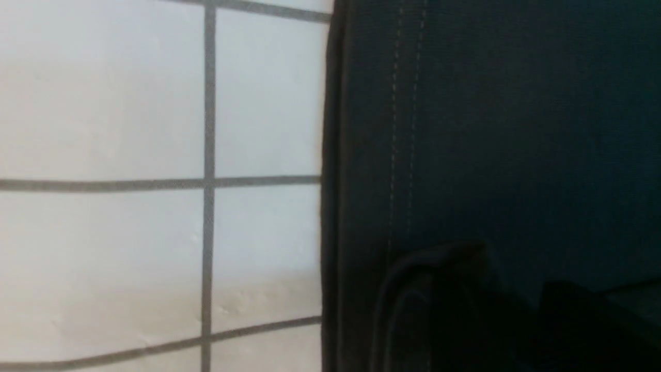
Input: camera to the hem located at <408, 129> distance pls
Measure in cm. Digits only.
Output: 12.5
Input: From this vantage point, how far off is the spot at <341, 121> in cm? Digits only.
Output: 11.7
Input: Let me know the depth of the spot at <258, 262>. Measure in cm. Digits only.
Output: 11.5
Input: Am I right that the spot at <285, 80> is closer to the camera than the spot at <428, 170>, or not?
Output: yes
